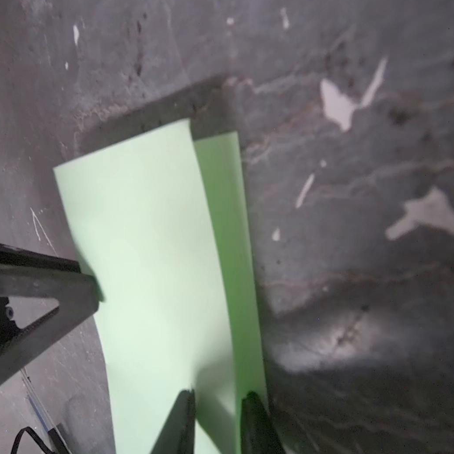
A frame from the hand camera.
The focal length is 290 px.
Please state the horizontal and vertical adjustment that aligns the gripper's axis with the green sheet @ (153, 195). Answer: The gripper should go 2.0 cm to the left and 5.6 cm up.
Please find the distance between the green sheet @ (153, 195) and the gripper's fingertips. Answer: It measures 6.6 cm.
